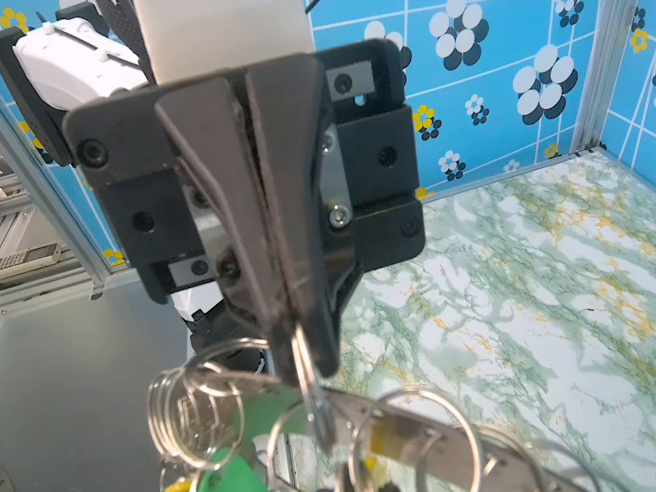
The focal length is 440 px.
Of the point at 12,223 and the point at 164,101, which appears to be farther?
the point at 12,223

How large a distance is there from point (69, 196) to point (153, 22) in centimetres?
72.0

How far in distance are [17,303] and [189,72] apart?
88.8 centimetres

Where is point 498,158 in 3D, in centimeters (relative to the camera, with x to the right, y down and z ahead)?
(36.1, -17.0, 90.0)

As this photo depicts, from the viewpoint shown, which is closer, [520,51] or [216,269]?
[216,269]

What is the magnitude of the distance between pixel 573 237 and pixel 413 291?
28.3 cm

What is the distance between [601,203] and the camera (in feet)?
2.461

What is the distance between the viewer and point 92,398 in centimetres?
64.5

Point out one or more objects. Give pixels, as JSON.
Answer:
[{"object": "large flat grey metal keyring", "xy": [507, 469]}]

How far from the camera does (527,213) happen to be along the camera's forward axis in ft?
2.515

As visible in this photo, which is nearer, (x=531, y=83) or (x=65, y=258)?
(x=531, y=83)

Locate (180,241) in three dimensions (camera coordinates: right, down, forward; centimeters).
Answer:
(-4.7, -0.1, 14.4)

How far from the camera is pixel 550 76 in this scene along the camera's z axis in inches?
32.37

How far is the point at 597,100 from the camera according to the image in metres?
0.852

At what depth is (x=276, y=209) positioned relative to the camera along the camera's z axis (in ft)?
0.324

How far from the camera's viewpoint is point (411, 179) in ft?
0.508

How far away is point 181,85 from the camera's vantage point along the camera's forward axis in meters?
0.123

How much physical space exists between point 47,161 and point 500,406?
2.442ft
